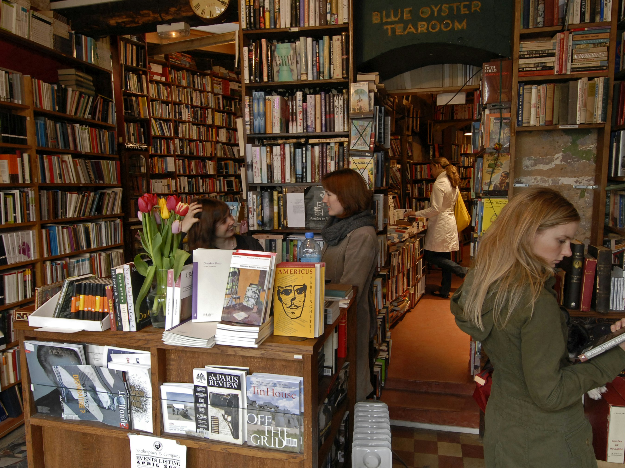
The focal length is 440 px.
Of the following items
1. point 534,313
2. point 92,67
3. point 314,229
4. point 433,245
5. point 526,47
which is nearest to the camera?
point 534,313

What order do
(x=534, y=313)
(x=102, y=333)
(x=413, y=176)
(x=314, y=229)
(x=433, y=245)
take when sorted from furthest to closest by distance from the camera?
1. (x=413, y=176)
2. (x=433, y=245)
3. (x=314, y=229)
4. (x=102, y=333)
5. (x=534, y=313)

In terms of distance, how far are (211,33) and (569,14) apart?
3906 mm

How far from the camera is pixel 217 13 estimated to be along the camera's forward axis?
3.54 meters

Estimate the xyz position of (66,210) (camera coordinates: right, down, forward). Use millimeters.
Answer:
(-2042, -194, 3720)

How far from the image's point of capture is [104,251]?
421 cm

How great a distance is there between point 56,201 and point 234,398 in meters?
2.92

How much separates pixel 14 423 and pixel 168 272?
8.44 feet

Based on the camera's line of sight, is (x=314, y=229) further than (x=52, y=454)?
Yes

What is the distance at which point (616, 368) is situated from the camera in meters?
1.30

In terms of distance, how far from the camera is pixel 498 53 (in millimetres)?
3004

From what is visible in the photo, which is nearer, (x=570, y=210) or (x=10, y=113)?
(x=570, y=210)

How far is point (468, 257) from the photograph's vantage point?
24.1 ft

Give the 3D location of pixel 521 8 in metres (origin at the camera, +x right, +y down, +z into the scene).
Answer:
(1.33, -1.44, 2.76)

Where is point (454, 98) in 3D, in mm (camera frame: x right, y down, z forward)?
(1162, -1105, 3549)

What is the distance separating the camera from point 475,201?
3109 millimetres

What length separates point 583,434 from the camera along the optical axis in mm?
1330

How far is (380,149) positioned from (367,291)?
1443 mm

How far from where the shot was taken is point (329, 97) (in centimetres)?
326

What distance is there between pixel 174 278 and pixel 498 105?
96.1 inches

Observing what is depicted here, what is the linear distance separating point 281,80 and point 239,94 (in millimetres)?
4750

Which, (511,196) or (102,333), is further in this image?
(511,196)

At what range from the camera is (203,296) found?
153 cm
